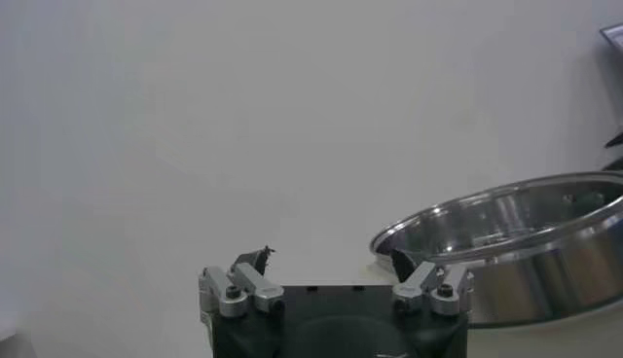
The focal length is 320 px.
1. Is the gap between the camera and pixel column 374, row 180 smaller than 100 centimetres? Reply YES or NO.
YES
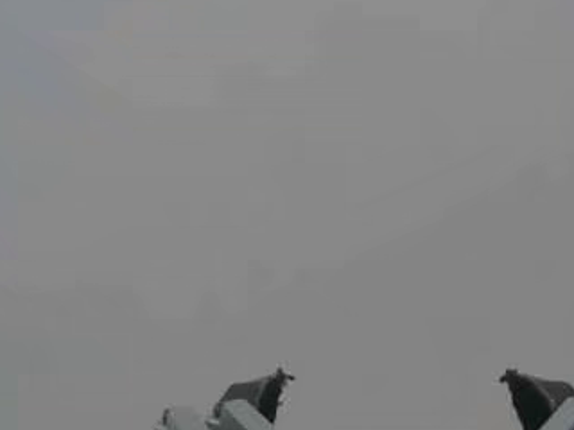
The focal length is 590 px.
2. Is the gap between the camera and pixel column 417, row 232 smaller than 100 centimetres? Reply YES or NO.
YES
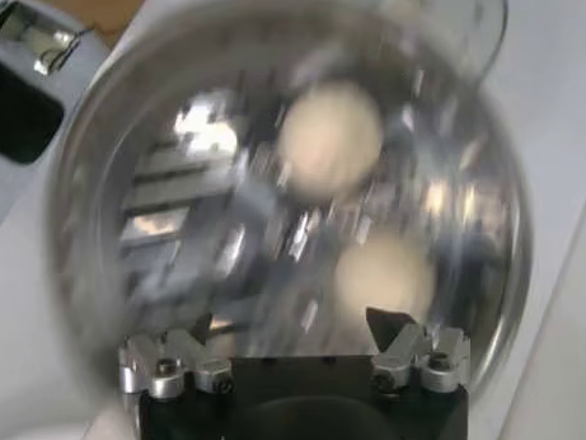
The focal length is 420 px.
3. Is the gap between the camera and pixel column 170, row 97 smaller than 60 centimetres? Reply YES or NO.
YES
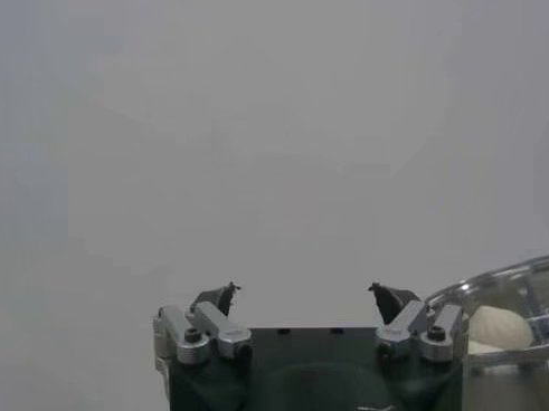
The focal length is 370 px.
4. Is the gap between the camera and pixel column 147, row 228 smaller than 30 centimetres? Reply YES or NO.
NO
